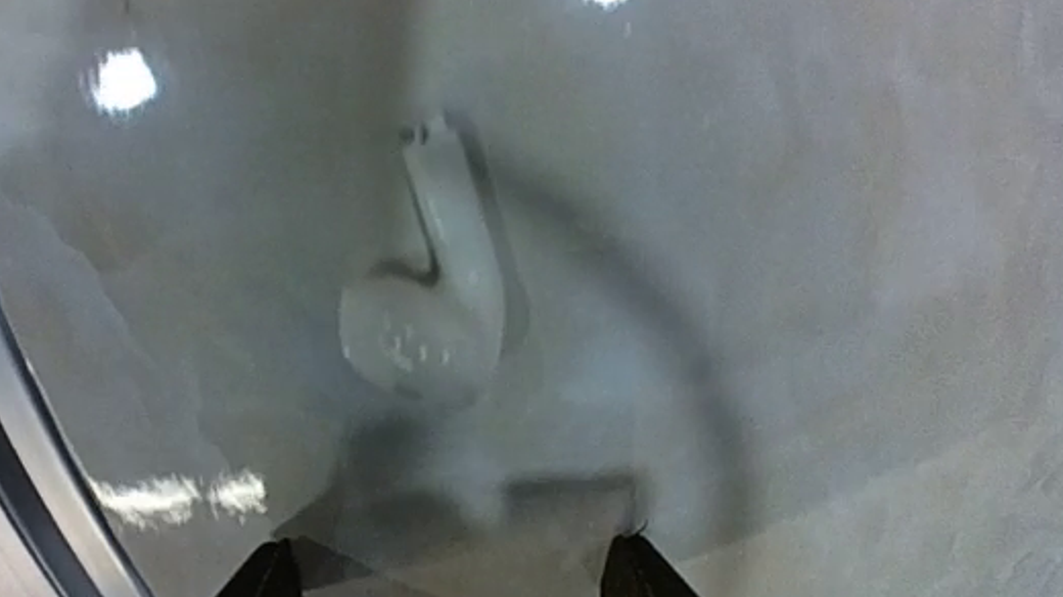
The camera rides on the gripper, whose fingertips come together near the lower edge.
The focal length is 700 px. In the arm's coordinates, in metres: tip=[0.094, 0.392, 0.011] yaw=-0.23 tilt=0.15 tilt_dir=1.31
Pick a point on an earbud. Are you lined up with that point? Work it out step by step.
Earbud: at (420, 332)
Where the gripper would land: (450, 571)
Gap right in the picture ≈ -0.003 m
Gap up in the picture ≈ 0.040 m
Picture right, in the arm's axes = (cos(yaw), sin(yaw)) = (cos(-0.23), sin(-0.23)) = (0.974, -0.228)
Picture up, in the arm's axes = (-sin(yaw), cos(yaw)) = (0.228, 0.974)
Move = gap right * picture right + gap up * picture up = -0.003 * (0.974, -0.228) + 0.040 * (0.228, 0.974) = (0.006, 0.040) m
Goal = tip + move = (0.094, 0.392) + (0.006, 0.040) = (0.100, 0.432) m
Length of the move = sqrt(0.006^2 + 0.040^2) = 0.040 m
Lined up (within 0.02 m)? 0.040 >= 0.02, so no
